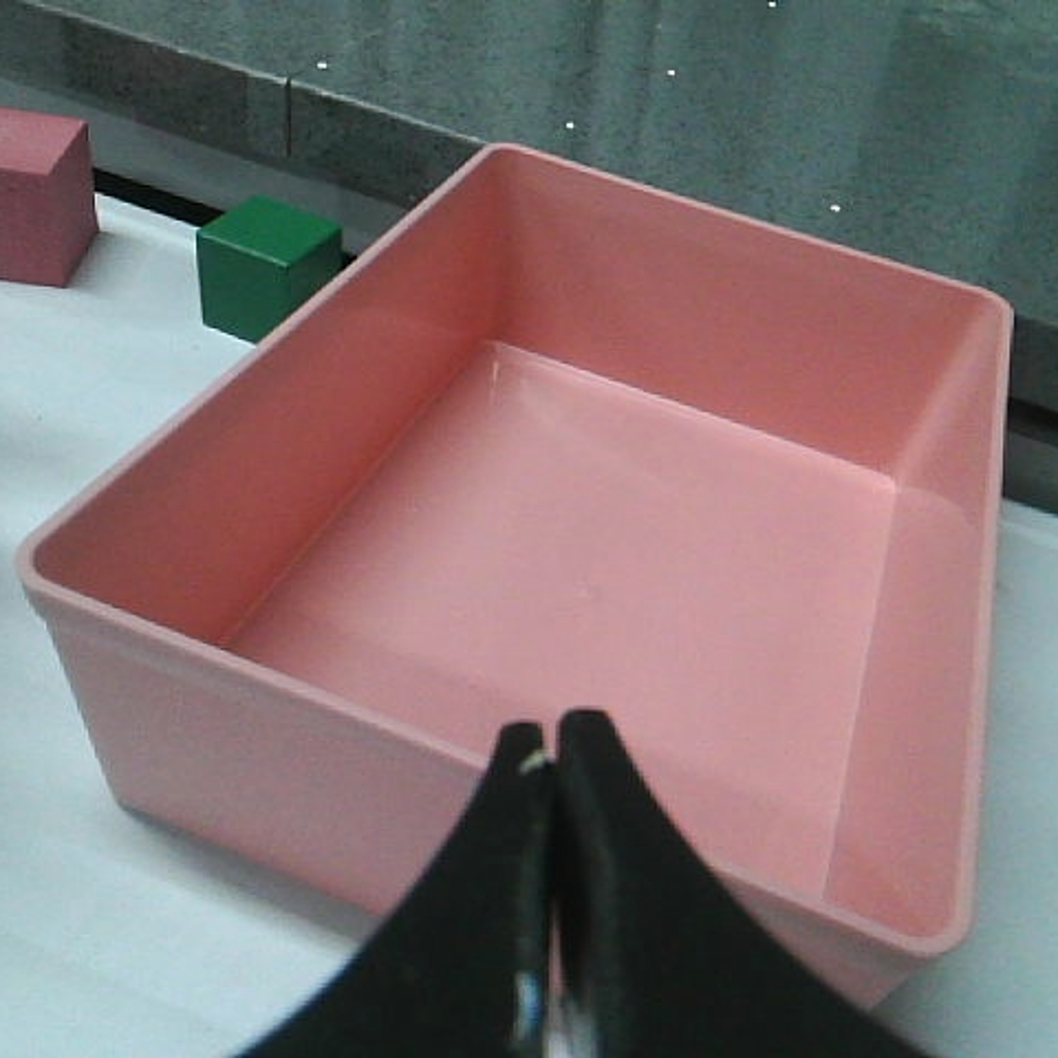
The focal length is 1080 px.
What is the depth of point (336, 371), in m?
0.39
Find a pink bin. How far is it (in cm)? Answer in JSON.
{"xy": [616, 446], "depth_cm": 49.8}
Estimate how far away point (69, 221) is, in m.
0.53
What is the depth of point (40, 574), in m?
0.27
